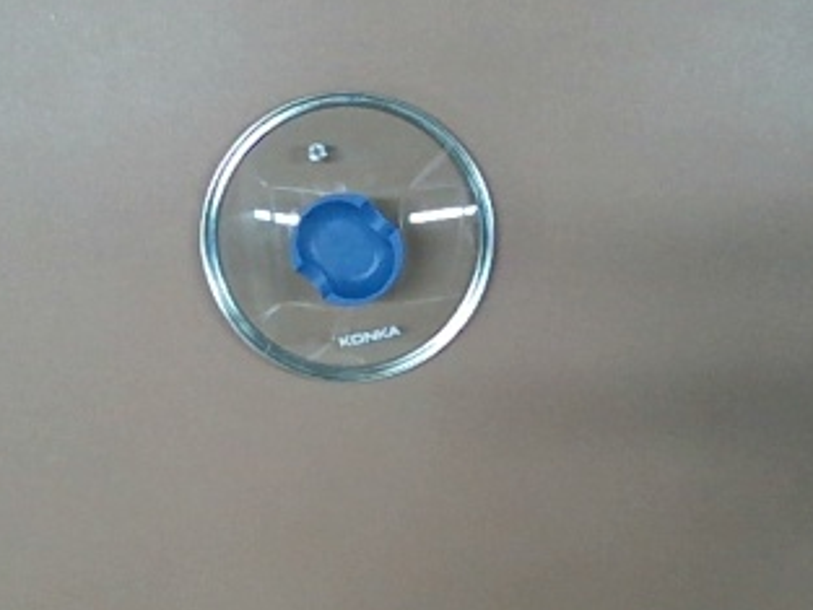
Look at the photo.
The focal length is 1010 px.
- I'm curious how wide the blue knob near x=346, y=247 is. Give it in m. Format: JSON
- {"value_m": 0.062}
